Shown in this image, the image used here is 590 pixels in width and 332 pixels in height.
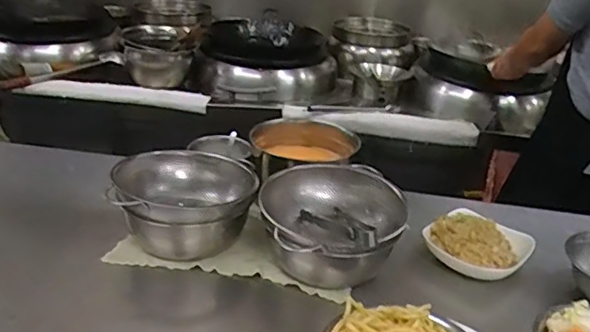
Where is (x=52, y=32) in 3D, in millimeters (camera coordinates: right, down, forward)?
(-954, -523, 2161)

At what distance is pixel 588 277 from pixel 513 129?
4.213ft

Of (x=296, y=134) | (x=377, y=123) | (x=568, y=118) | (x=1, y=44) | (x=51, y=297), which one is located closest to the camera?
(x=51, y=297)

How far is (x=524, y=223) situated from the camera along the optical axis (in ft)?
3.617

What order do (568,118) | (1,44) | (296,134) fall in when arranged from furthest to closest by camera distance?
(1,44) > (568,118) > (296,134)

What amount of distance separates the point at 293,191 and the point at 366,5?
74.89 inches

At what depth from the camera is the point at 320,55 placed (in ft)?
6.786

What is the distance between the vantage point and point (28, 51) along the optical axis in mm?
1988

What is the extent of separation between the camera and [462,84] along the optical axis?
212.1 cm

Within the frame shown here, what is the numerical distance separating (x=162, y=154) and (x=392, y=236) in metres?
0.398

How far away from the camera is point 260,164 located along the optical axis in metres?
0.992

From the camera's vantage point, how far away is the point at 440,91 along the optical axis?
2043 mm

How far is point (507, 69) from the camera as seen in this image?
174.1 centimetres

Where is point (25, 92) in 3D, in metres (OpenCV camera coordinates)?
(-0.809, -0.220, 1.650)

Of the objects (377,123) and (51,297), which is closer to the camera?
(51,297)

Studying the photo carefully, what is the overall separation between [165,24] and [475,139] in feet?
4.375

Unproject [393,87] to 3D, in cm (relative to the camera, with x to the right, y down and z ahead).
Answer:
(36.2, -28.7, 201.4)

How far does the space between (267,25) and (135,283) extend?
1.631 metres

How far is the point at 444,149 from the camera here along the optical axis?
1.726 m

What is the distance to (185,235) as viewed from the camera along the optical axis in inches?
32.27

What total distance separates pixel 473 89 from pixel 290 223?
1446 mm

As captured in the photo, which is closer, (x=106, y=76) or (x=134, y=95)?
(x=134, y=95)
